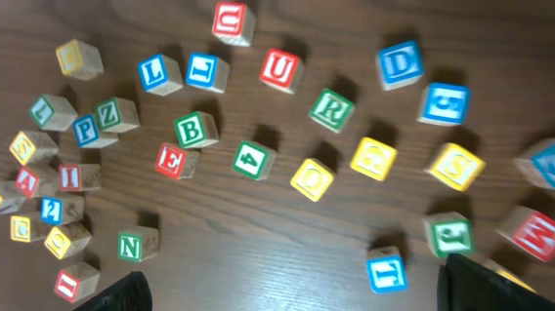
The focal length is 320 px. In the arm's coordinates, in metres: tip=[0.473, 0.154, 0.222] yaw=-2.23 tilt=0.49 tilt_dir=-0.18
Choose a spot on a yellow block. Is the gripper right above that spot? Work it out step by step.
Yellow block: at (312, 180)
Spot straight below the gripper: (341, 209)
Gap right in the picture ≈ -0.024 m
Gap up in the picture ≈ 0.028 m
Picture right, in the arm's axes = (cos(yaw), sin(yaw)) = (cos(-2.23), sin(-2.23)) = (-0.612, -0.790)
Picture up, in the arm's axes = (-sin(yaw), cos(yaw)) = (0.790, -0.612)
Move = gap right · picture right + gap up · picture up = -0.024 · (-0.612, -0.790) + 0.028 · (0.790, -0.612) = (0.037, 0.002) m
New position = tip + move = (0.473, 0.154) + (0.037, 0.002) = (0.510, 0.156) m
Length of the move = √(0.037² + 0.002²) = 0.037 m
Lined up (within 0.02 m)? 0.037 ≥ 0.02, so no
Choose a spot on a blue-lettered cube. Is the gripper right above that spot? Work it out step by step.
Blue-lettered cube: at (399, 58)
Spot straight below the gripper: (341, 209)
Gap right in the picture ≈ 0.050 m
Gap up in the picture ≈ 0.132 m
Picture right, in the arm's axes = (cos(yaw), sin(yaw)) = (cos(-2.23), sin(-2.23)) = (-0.612, -0.790)
Picture up, in the arm's axes = (-sin(yaw), cos(yaw)) = (0.790, -0.612)
Move = gap right · picture right + gap up · picture up = 0.050 · (-0.612, -0.790) + 0.132 · (0.790, -0.612) = (0.074, -0.120) m
New position = tip + move = (0.473, 0.154) + (0.074, -0.120) = (0.547, 0.034) m
Length of the move = √(0.074² + (-0.120)²) = 0.141 m
Lined up (within 0.02 m)? 0.141 ≥ 0.02, so no
